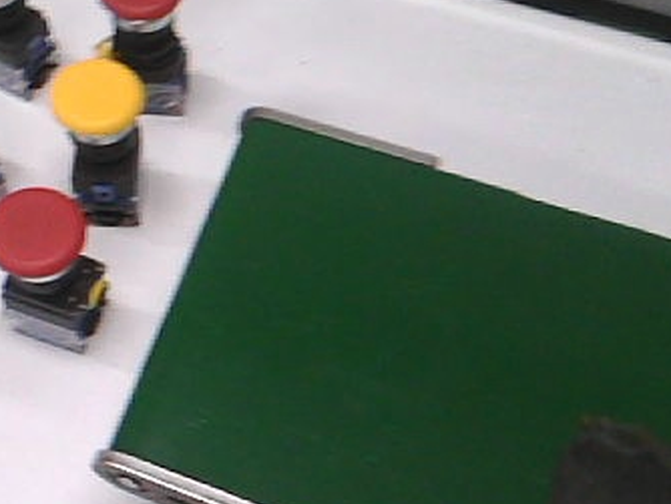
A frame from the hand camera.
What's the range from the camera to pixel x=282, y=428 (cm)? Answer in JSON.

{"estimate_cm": 33.1}

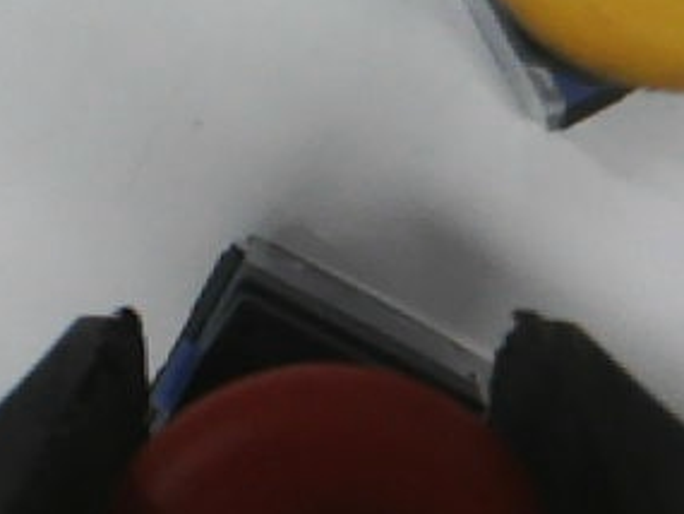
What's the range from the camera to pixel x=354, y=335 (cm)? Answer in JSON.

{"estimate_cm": 13.9}

